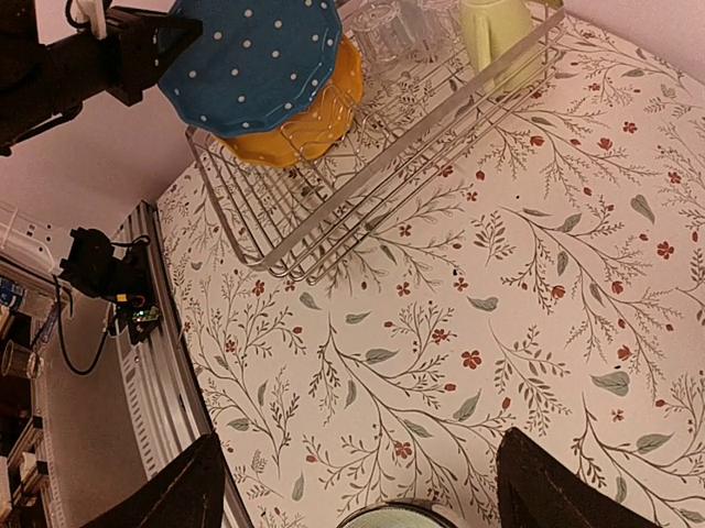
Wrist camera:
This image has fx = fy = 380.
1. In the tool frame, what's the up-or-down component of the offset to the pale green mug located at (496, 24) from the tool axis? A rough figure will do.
17 cm up.
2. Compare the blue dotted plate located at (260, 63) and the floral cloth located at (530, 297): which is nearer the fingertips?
The floral cloth.
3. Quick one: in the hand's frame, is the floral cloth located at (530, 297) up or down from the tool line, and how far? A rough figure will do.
6 cm down.
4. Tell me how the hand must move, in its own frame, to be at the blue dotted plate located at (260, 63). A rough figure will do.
10 cm left, then 13 cm up, then 34 cm forward.
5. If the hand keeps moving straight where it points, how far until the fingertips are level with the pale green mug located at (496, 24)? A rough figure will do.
29 cm.
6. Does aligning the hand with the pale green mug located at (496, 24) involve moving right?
Yep.
